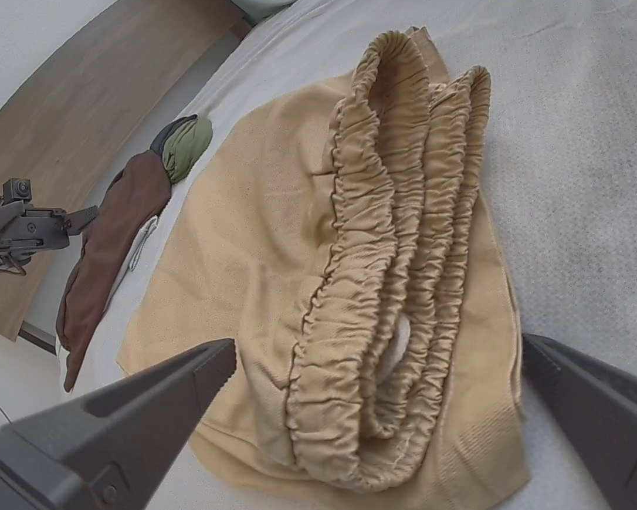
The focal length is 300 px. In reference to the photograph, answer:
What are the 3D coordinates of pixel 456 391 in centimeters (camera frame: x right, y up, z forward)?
(3.7, -4.0, 7.9)

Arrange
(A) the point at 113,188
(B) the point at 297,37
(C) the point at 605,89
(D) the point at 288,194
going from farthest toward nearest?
(A) the point at 113,188 > (B) the point at 297,37 > (D) the point at 288,194 > (C) the point at 605,89

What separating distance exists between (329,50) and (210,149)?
9.41 inches

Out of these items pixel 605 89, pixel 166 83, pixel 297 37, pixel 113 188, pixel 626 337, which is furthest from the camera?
pixel 166 83

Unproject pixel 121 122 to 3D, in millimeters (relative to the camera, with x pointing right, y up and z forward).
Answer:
(-670, 396, 873)

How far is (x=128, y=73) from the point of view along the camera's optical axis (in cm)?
86.4

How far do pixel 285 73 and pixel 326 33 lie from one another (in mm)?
85

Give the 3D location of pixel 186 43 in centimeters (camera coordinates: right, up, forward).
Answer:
(-55.6, 78.7, 98.2)

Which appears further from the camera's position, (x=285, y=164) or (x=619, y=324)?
(x=285, y=164)

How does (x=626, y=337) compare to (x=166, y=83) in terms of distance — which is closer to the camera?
(x=626, y=337)

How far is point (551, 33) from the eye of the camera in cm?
10.1

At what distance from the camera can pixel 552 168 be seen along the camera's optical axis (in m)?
0.084

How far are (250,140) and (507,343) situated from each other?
19.7 centimetres

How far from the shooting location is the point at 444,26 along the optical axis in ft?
0.568

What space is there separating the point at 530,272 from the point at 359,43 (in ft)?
0.950

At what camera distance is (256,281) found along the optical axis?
0.456ft

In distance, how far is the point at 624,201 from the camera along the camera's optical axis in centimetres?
6.3

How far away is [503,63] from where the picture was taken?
0.387 ft

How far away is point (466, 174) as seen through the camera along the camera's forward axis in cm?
9.5

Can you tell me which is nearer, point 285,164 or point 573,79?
point 573,79

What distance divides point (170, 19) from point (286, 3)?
1.536 ft

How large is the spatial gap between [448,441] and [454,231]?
0.206ft

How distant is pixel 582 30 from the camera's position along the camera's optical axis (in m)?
0.088
